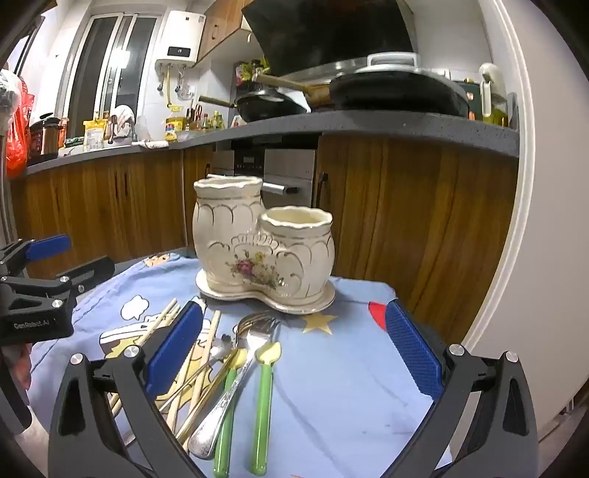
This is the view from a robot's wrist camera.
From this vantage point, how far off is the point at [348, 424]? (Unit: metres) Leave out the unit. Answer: 0.131
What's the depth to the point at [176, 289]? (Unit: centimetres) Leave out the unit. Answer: 28.9
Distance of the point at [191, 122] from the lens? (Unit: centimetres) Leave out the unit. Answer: 144.4
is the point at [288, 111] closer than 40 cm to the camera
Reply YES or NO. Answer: NO
